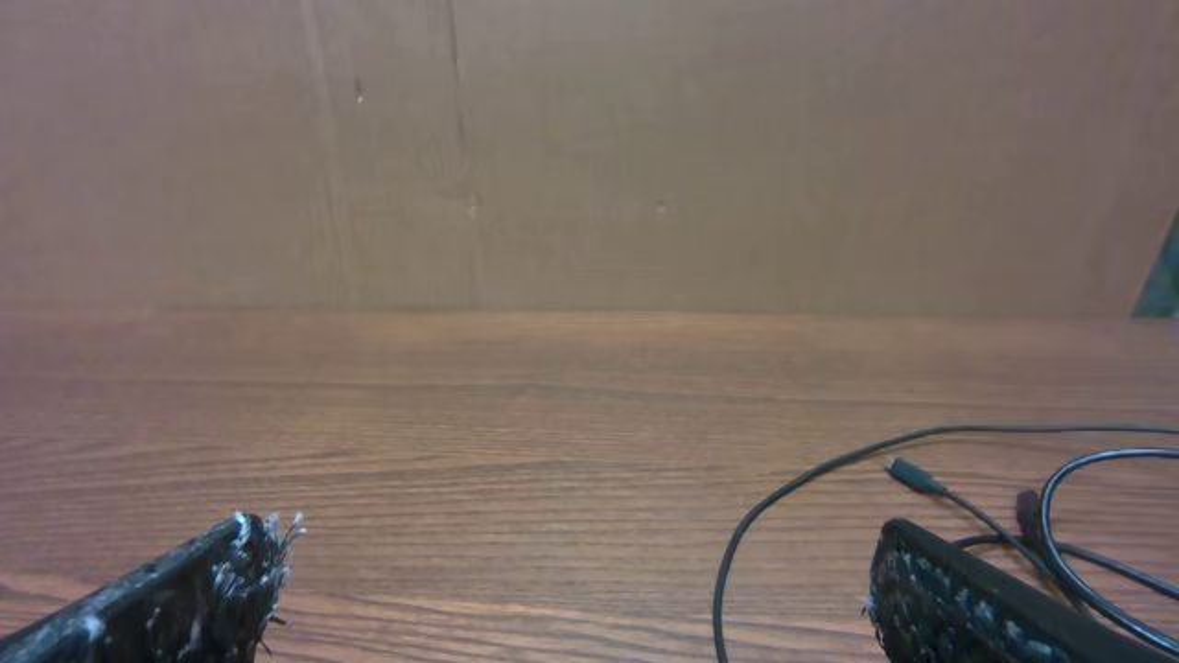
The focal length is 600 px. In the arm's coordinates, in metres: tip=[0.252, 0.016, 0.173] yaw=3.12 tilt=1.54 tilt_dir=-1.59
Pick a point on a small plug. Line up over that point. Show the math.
Small plug: pixel (907, 472)
Going straight down, the gripper lands: below the picture
Error right in the picture ~ 0.200 m
Error up in the picture ~ 0.234 m
Picture right, in the arm's axes = (cos(yaw), sin(yaw)) = (cos(3.12), sin(3.12)) = (-1.000, 0.022)
Picture up, in the arm's axes = (-sin(yaw), cos(yaw)) = (-0.022, -1.000)
Move = error right * picture right + error up * picture up = 0.200 * (-1.000, 0.022) + 0.234 * (-0.022, -1.000) = (-0.205, -0.230) m
Goal = tip + move = (0.252, 0.016) + (-0.205, -0.230) = (0.047, -0.214) m
Length of the move = sqrt((-0.205)**2 + (-0.230)**2) = 0.308 m
Already lined up (within 0.02 m)? 0.308 >= 0.02, so no
